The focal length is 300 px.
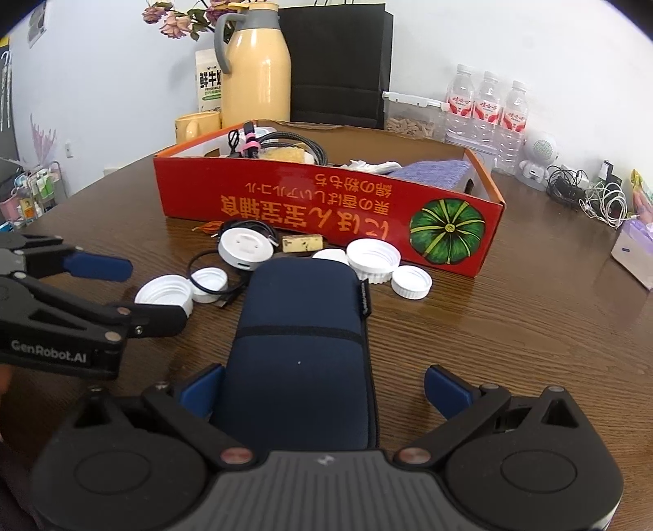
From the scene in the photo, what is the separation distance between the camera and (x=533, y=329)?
0.197 meters

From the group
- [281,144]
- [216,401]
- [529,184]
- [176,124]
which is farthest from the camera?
[529,184]

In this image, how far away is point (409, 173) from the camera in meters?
0.279

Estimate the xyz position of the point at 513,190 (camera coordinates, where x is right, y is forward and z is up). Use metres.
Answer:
(0.354, 0.476, 0.197)

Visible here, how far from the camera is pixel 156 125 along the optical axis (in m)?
0.831

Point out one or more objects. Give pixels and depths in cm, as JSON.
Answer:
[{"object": "navy zip pouch", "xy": [302, 326], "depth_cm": 14.1}]

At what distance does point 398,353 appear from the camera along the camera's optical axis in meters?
0.178

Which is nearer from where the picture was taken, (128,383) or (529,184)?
(128,383)

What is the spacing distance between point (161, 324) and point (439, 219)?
0.201 m

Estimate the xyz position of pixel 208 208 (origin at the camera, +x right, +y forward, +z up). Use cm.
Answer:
(-11.6, 27.4, 8.4)

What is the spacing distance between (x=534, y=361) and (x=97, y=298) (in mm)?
336

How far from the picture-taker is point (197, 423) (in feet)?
0.219

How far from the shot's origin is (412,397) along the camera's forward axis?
0.155 m

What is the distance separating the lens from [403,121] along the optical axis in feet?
1.677

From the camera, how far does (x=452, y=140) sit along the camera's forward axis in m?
0.500

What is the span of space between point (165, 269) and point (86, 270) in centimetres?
7.0

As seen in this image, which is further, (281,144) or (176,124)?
(176,124)
